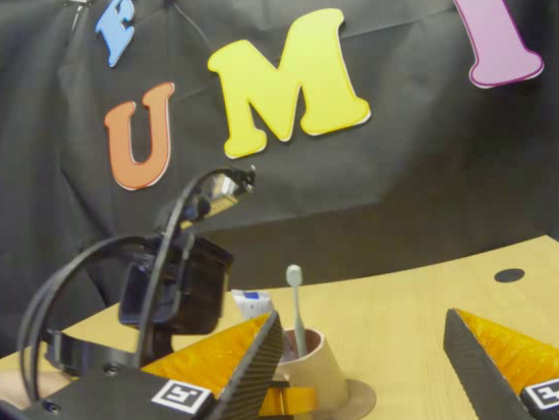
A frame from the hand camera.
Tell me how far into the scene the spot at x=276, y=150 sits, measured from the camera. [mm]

The depth is 712 mm.

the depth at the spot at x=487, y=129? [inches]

Around 20 in.

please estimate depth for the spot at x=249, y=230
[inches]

30 in.

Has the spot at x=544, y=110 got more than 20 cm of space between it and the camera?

Yes

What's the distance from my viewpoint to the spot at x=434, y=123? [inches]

It's roughly 21 in from the lens.

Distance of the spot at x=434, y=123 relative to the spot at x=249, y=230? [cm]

Just about 48 cm.

